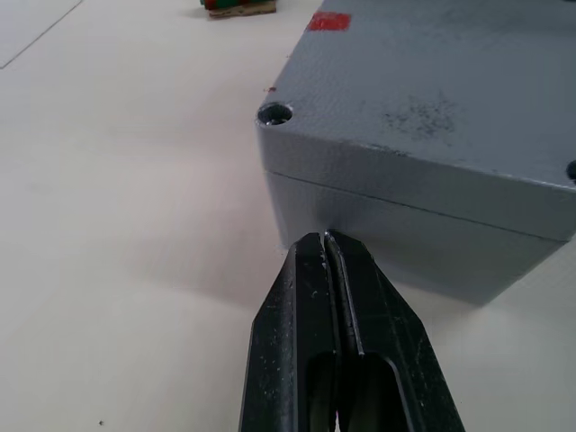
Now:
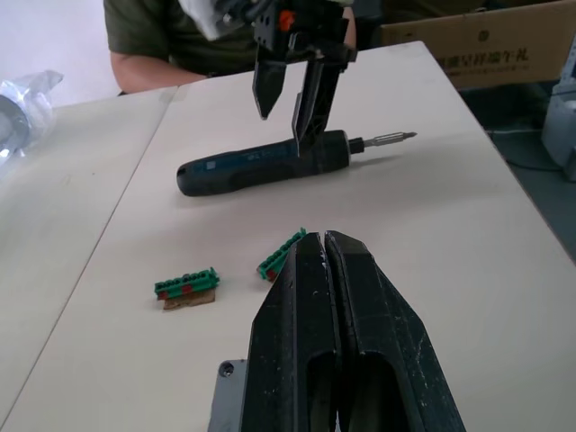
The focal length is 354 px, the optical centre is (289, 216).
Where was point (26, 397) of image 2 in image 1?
[34, 54]
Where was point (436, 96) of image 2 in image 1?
out of view
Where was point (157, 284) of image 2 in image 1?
out of view
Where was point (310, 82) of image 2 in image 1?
out of view
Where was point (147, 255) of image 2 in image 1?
out of view
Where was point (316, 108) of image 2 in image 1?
out of view
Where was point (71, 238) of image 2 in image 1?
out of view
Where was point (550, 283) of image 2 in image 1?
out of view
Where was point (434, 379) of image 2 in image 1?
on the gripper
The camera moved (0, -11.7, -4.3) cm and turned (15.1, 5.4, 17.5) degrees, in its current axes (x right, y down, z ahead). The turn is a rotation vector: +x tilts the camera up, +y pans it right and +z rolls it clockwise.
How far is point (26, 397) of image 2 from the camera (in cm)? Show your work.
Match in image 1: (34, 54)
Lens distortion: too large to triangulate
Depth by eye: about 24.4 cm
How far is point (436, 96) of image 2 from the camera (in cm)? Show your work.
Match in image 1: out of view, so can't triangulate
Depth by eye: about 41.7 cm
